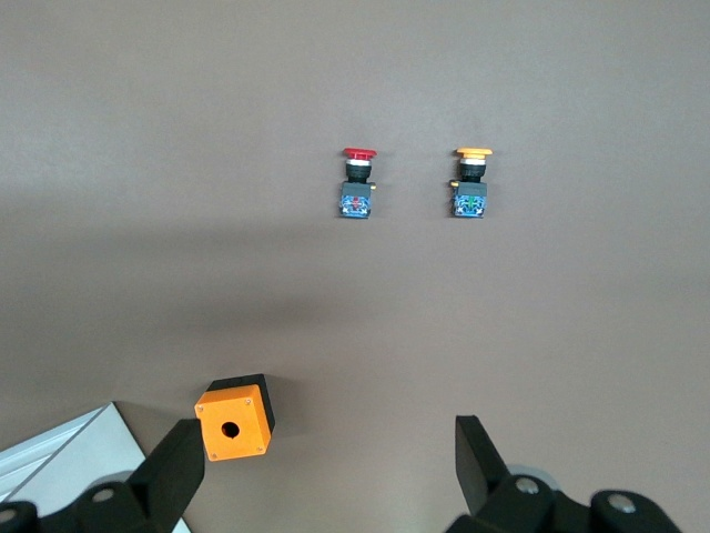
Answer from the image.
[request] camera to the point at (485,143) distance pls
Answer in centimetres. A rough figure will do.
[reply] 50
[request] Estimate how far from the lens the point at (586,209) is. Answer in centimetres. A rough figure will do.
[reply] 51
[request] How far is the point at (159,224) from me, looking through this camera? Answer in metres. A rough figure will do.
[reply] 0.52
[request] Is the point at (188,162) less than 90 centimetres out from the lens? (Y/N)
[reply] Y.
